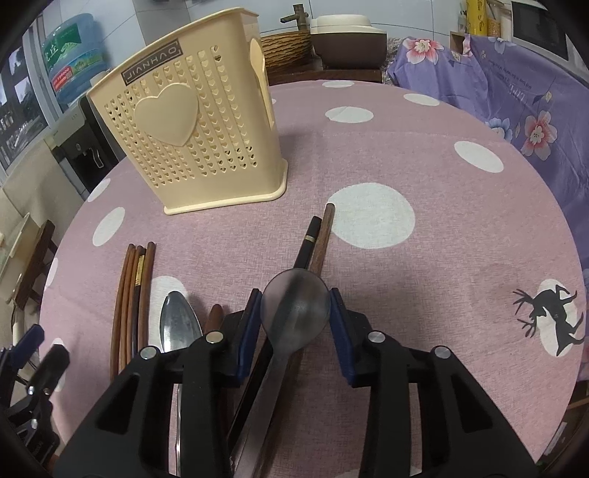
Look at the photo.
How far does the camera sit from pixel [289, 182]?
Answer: 20.7 cm
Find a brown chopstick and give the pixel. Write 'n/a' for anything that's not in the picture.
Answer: [324, 235]
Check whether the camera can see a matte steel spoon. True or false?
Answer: true
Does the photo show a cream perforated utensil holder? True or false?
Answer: true
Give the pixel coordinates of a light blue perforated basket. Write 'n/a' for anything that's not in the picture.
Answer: n/a
